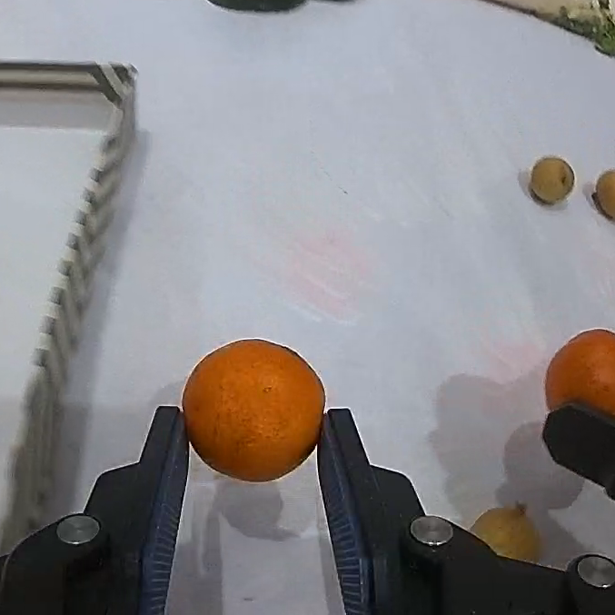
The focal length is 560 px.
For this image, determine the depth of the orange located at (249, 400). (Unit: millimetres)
110 millimetres
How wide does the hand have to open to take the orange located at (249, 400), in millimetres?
29 millimetres
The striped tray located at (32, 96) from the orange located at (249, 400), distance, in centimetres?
19.4 centimetres
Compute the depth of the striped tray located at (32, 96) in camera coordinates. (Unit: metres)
0.232 metres
